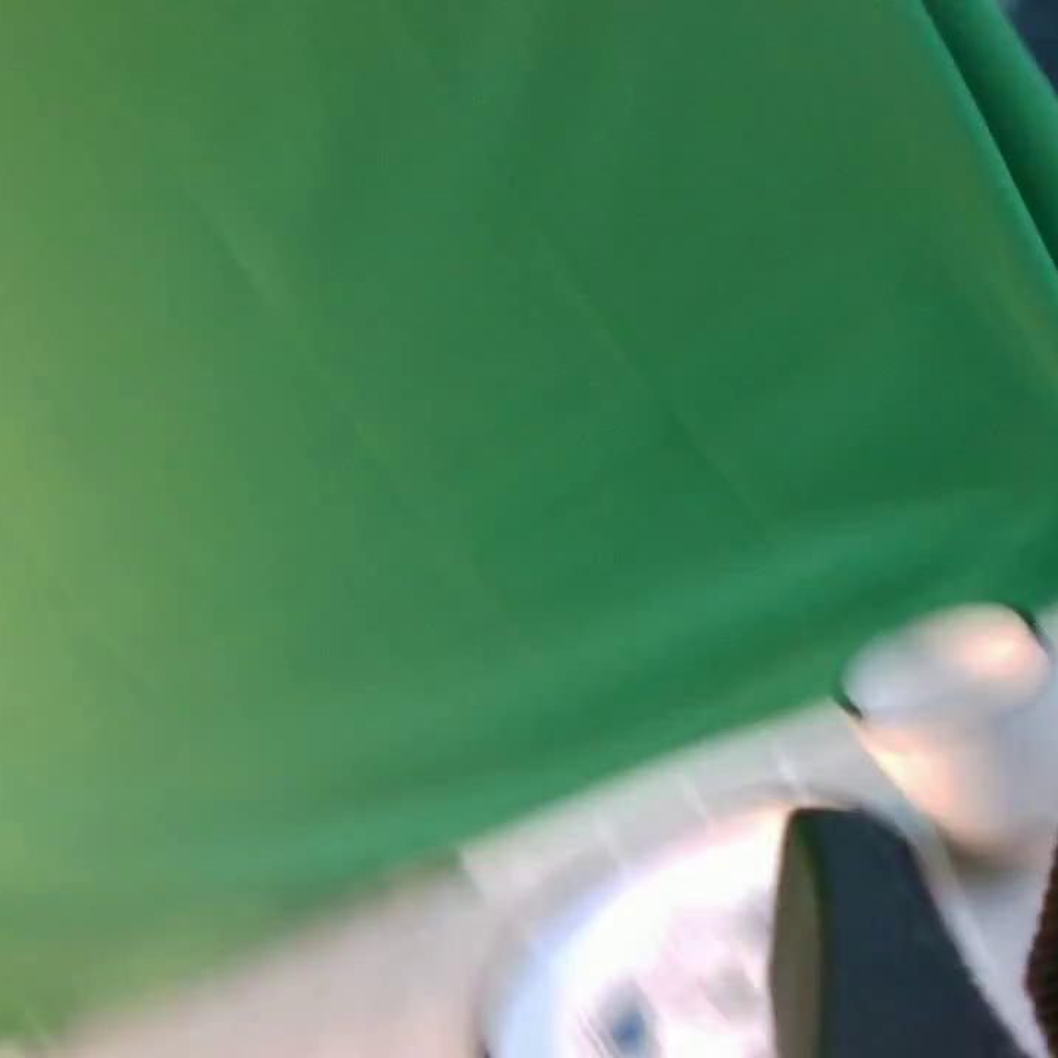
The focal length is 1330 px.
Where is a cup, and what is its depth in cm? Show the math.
Position in the image: (948, 685)
Opposite edges: (917, 620), (1033, 853)
Span in pixels = sqrt((1033 - 917)^2 + (853 - 620)^2) = 260 px
Physical span ≈ 9.8 cm
Depth = focal length * physical span / span in pixels = 1330 * 9.8 / 260 = 50.1 cm
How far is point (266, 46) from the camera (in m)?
0.654
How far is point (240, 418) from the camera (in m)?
0.705
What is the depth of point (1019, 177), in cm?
63.2
